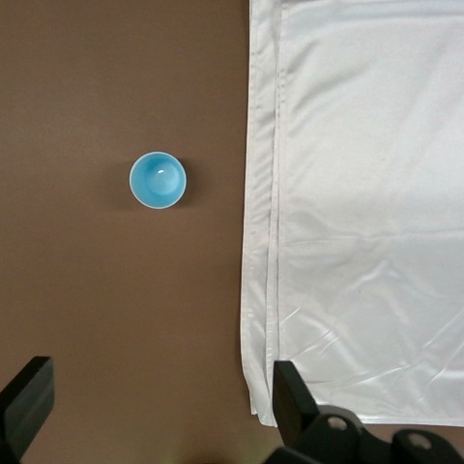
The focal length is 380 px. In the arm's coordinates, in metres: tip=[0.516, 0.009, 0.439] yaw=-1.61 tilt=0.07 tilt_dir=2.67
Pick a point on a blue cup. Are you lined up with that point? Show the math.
Blue cup: at (158, 178)
Spot straight below the gripper: (189, 233)
Error right in the picture ≈ -0.046 m
Error up in the picture ≈ 0.088 m
Picture right, in the arm's axes = (cos(yaw), sin(yaw)) = (cos(-1.61), sin(-1.61)) = (-0.039, -0.999)
Picture up, in the arm's axes = (-sin(yaw), cos(yaw)) = (0.999, -0.039)
Move = error right × picture right + error up × picture up = -0.046 × (-0.039, -0.999) + 0.088 × (0.999, -0.039) = (0.090, 0.043) m
Target = tip + move = (0.516, 0.009) + (0.090, 0.043) = (0.606, 0.052) m
Length of the move = √(0.090² + 0.043²) = 0.100 m
Lined up (within 0.02 m)? 0.100 ≥ 0.02, so no
